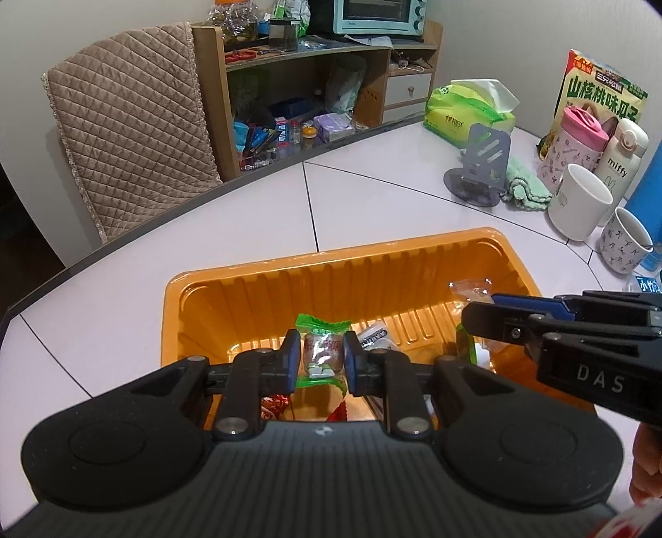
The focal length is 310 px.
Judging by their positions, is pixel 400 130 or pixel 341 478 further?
pixel 400 130

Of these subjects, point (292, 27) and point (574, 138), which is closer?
point (574, 138)

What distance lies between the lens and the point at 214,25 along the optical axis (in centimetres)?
68.8

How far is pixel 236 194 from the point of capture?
1.207 feet

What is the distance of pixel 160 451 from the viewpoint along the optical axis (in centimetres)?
4.6

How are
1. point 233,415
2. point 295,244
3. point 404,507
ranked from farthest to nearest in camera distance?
1. point 295,244
2. point 233,415
3. point 404,507

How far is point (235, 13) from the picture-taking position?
671mm

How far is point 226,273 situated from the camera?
20.7 centimetres

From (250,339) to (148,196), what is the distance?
31.96 inches

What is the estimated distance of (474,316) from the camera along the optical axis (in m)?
0.156

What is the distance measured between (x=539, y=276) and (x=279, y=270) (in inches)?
11.78

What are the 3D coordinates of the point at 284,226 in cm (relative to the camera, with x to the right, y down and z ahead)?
(-4.4, -3.8, 33.5)

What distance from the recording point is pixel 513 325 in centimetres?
13.1

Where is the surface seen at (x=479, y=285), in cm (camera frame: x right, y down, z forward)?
(9.6, 1.5, 17.3)

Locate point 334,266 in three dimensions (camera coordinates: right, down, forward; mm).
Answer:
(7, 4, 217)

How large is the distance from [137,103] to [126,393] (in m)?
0.877

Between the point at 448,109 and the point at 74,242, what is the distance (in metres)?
1.364

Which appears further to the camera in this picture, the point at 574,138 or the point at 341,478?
the point at 574,138

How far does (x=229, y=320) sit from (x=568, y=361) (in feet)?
0.714

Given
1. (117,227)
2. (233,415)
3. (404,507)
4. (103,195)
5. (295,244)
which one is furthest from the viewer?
(117,227)

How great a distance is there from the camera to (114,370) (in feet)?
0.712

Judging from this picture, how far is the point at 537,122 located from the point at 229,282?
1207mm

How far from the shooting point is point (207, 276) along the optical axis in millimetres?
205
